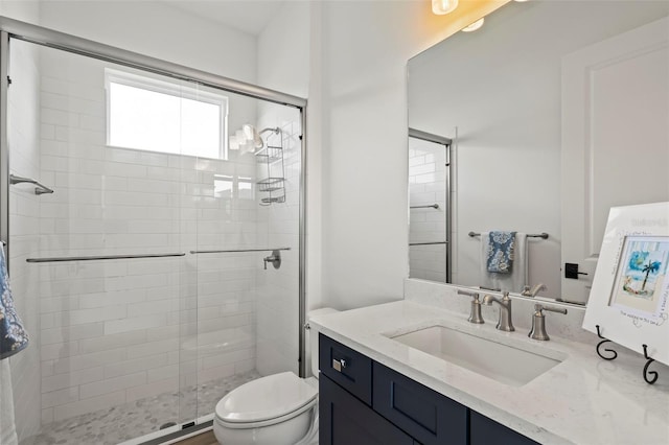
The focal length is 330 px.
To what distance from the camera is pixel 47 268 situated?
1751 mm

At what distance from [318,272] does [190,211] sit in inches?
36.5

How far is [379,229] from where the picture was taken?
1.80 meters

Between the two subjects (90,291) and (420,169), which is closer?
(420,169)

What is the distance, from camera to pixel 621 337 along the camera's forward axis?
0.80 m

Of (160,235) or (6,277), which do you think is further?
(160,235)

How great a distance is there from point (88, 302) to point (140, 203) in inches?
24.9

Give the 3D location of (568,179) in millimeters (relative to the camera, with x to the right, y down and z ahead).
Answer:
(762, -142, 1089)

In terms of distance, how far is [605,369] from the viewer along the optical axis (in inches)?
32.7

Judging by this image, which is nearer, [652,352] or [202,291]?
[652,352]

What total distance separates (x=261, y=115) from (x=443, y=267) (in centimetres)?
155

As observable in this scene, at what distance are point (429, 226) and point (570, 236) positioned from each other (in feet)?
1.89

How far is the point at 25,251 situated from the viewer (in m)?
1.64

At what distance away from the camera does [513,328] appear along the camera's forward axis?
114 centimetres

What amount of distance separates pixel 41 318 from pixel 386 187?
6.27 ft

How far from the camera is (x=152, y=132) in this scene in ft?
7.01

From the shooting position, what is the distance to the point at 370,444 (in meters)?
0.99

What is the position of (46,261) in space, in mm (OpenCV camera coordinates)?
(-1501, 204, 1740)

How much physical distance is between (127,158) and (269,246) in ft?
3.36

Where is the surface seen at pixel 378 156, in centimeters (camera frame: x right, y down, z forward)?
(24, -36, 181)

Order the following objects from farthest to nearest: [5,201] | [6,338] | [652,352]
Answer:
[5,201]
[6,338]
[652,352]

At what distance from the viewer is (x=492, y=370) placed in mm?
1087

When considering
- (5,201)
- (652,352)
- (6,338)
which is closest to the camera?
(652,352)
